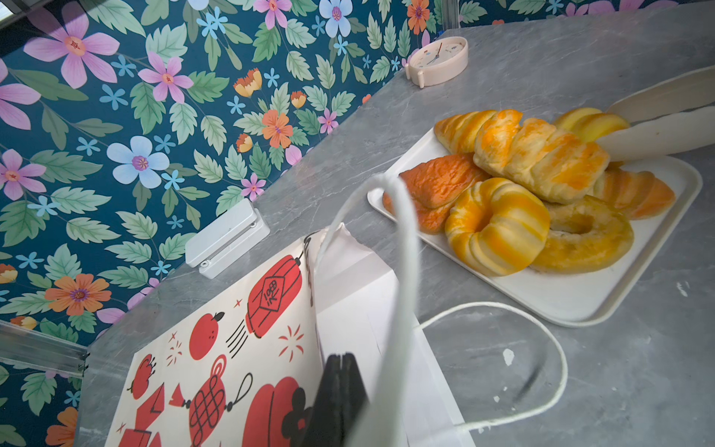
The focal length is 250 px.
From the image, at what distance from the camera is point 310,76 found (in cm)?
57.5

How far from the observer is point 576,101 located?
371 mm

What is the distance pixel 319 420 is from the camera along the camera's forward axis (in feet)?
0.21

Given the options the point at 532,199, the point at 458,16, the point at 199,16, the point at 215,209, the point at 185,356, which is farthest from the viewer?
the point at 458,16

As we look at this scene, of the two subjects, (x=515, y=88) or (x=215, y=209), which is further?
(x=215, y=209)

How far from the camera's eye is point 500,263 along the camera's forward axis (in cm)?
24.2

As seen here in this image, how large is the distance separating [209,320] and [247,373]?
0.11 metres

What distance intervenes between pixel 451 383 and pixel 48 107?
64.0 centimetres

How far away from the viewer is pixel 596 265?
0.22m

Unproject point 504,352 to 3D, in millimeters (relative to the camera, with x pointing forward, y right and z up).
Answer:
(231, 150, -109)

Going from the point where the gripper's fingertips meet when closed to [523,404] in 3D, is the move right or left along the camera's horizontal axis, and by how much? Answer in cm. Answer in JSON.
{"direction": "right", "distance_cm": 15.0}

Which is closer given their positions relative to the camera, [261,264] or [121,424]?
[121,424]

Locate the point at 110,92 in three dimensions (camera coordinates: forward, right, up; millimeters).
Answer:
(406, -379, 204)

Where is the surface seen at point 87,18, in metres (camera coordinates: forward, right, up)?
(0.365, -0.374, 0.286)

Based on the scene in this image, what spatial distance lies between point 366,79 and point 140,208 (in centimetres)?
58.7

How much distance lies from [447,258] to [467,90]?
0.37 metres

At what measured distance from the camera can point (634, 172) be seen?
0.25m

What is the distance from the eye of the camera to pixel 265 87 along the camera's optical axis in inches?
20.94

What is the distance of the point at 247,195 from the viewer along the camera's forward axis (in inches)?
23.33

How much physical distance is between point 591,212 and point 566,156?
0.06 meters

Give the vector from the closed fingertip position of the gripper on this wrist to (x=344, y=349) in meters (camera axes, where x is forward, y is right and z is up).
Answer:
(0.027, 0.001, -0.005)

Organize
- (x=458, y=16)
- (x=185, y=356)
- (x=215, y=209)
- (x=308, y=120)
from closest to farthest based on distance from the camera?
(x=185, y=356) < (x=215, y=209) < (x=308, y=120) < (x=458, y=16)

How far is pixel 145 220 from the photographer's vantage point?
19.56 inches

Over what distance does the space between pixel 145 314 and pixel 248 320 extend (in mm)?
363

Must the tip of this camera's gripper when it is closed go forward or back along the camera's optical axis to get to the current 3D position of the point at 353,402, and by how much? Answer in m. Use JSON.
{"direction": "back", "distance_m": 0.025}

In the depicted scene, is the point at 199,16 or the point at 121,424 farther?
the point at 199,16

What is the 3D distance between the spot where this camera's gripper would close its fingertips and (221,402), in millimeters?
182
